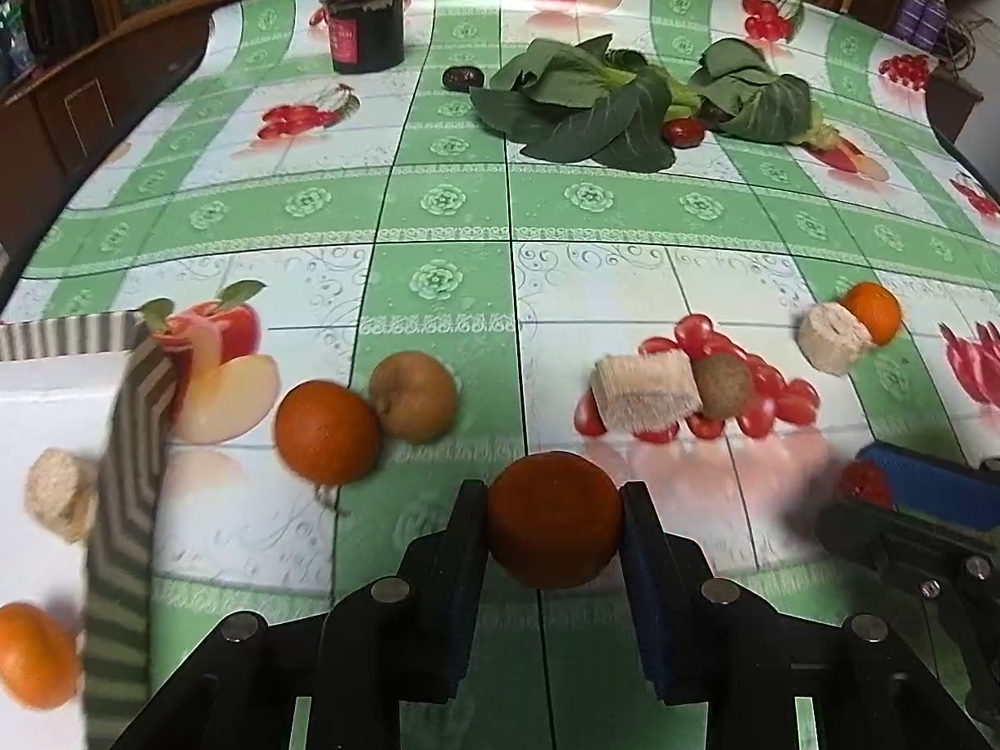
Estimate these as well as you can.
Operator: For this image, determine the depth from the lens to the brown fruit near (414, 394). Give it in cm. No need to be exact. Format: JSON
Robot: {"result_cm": 14}
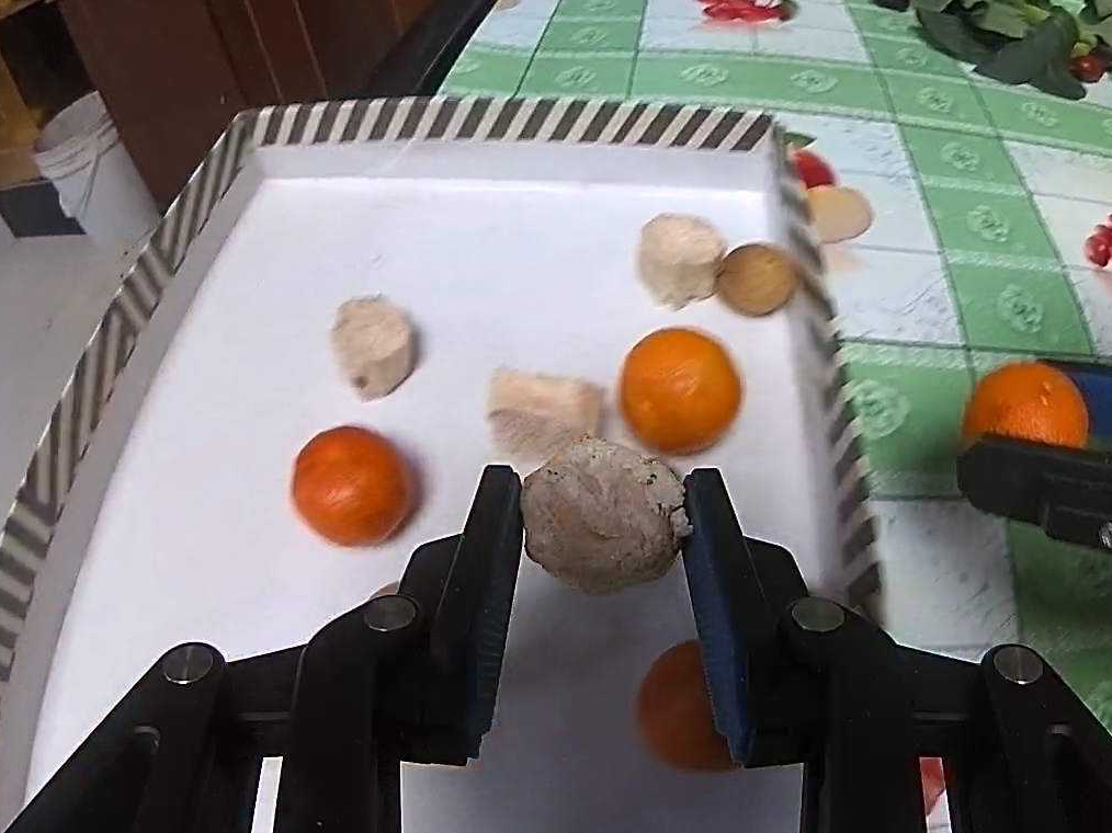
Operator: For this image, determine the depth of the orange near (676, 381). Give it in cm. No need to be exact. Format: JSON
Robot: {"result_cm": 17}
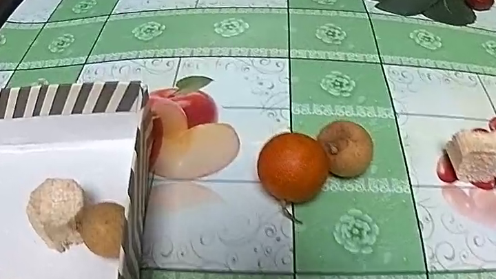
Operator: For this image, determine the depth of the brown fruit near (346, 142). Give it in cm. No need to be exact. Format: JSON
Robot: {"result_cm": 19}
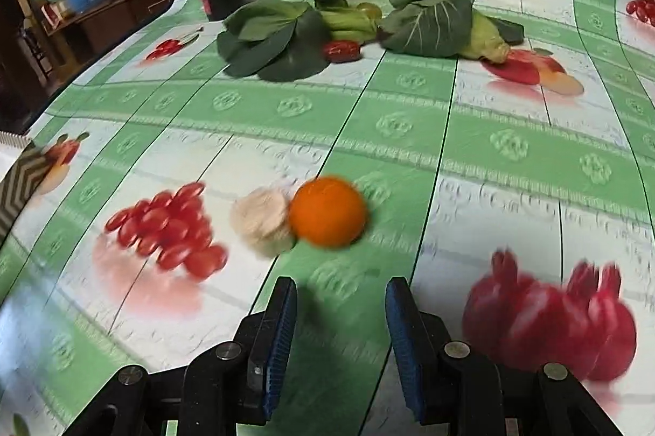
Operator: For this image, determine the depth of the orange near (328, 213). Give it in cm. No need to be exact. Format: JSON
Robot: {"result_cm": 13}
